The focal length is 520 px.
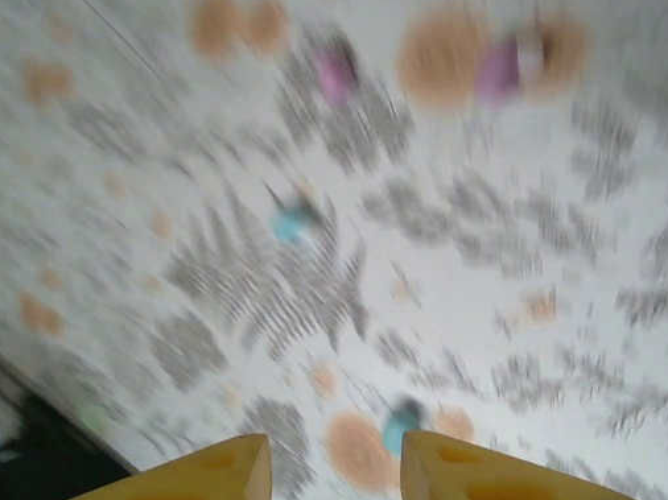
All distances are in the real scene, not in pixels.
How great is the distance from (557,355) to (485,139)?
9.2cm

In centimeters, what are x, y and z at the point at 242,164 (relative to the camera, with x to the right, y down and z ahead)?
(-5.2, -4.9, 29.3)

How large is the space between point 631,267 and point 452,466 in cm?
14.6

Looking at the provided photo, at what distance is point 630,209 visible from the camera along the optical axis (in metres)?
0.18

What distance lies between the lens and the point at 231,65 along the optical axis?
0.29 m

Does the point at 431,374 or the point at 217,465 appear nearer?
the point at 217,465

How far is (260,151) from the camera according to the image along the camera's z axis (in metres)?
0.28

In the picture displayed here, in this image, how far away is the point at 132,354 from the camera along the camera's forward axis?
0.38 meters

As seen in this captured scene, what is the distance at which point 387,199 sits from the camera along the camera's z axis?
24.1 cm

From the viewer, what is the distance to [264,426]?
0.994 feet

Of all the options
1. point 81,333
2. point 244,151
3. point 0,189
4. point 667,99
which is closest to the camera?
point 667,99

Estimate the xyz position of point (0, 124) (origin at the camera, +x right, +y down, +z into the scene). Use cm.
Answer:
(-30.4, -11.5, 46.6)

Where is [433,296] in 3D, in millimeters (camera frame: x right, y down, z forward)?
(45, 21, 232)

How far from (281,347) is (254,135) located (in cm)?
11.9

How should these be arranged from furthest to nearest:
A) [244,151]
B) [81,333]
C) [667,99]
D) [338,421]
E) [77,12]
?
[81,333]
[77,12]
[244,151]
[338,421]
[667,99]

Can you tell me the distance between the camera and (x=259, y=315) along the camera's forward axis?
11.68 inches

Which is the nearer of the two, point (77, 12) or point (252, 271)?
point (252, 271)

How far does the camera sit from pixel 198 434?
341mm

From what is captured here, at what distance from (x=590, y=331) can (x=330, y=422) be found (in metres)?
0.14

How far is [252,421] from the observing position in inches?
12.16

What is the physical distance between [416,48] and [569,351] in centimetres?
14.2

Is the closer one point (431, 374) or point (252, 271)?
point (431, 374)

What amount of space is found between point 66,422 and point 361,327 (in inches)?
13.04
